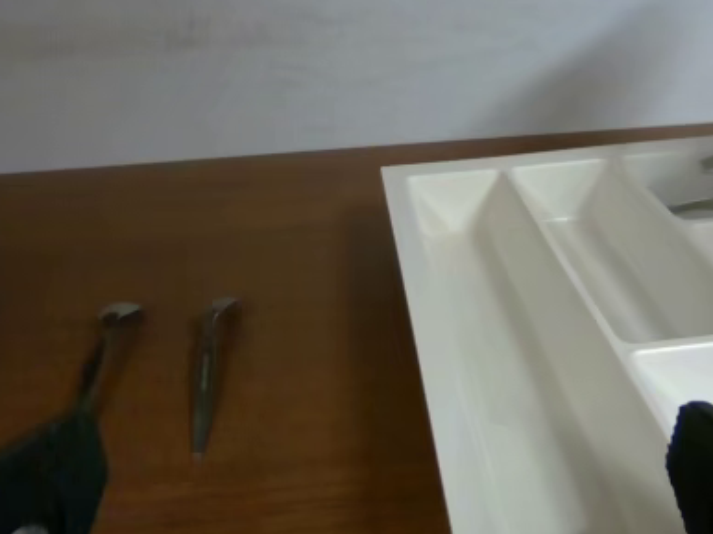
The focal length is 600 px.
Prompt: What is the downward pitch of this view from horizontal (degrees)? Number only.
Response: 34

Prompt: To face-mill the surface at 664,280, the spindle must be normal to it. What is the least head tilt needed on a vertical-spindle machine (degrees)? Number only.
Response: 78

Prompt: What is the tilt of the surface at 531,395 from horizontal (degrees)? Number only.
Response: 2

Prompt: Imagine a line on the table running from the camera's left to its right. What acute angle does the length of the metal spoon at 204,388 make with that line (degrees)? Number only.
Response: 88

